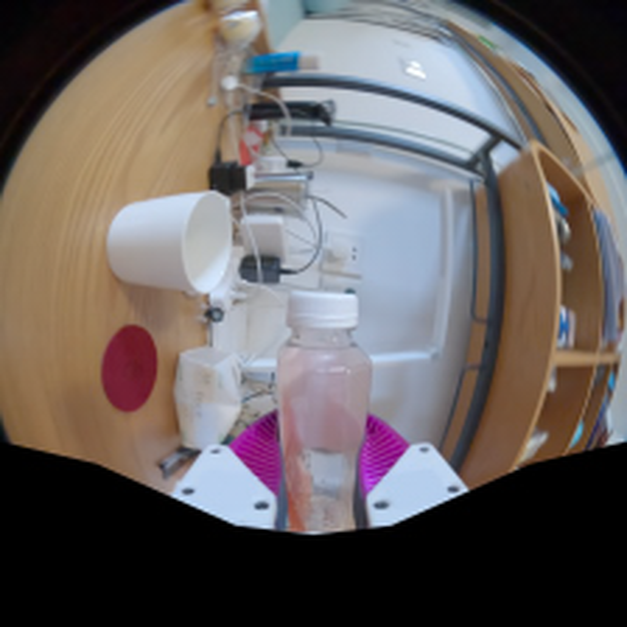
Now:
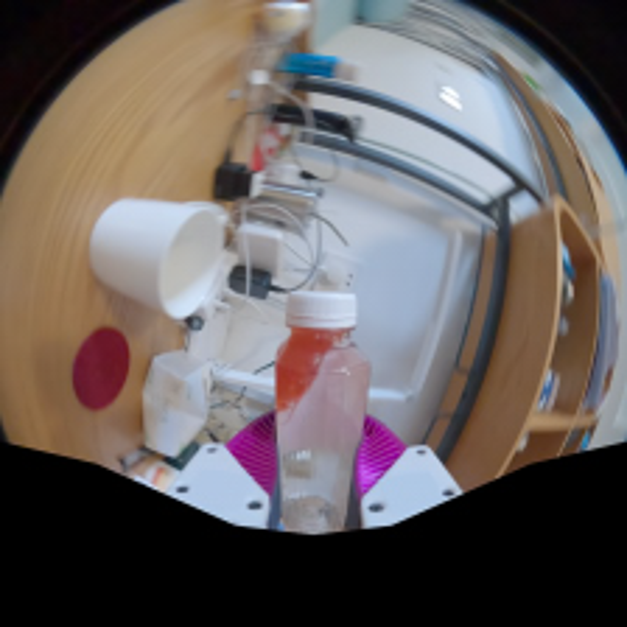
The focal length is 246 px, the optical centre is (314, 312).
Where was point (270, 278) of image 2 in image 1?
[279, 262]
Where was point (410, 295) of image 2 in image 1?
[414, 257]
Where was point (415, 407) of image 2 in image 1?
[441, 366]
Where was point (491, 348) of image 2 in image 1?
[502, 293]
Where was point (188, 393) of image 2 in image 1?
[220, 381]
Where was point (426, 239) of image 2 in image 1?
[419, 202]
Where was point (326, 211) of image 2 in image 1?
[319, 191]
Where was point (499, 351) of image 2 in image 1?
[510, 294]
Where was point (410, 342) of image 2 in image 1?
[424, 303]
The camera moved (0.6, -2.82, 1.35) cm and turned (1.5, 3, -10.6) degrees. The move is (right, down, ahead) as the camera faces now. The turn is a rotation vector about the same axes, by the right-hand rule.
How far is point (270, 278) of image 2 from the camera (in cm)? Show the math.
Match in image 1: (279, 262)
Lens distortion: small
With the camera's turn undone = (279, 262) rotated by (-1.5, -3, 10.6) degrees = (275, 261)
Shift in y = 261 - 278 = -17 px
Pixels from centre = 261 - 312 = -51 px
Depth = (focal length * move down - pixels from centre * move ahead) / shift = (246 * (-2.82) - (-51) * 1.35) / (-17) = (-693.72 - (-68.85)) / (-17) = -624.87 / (-17) = 36.8 cm
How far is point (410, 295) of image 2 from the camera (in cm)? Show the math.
Match in image 1: (414, 257)
Lens distortion: too large to triangulate
Estimated depth ~ 47.6 cm
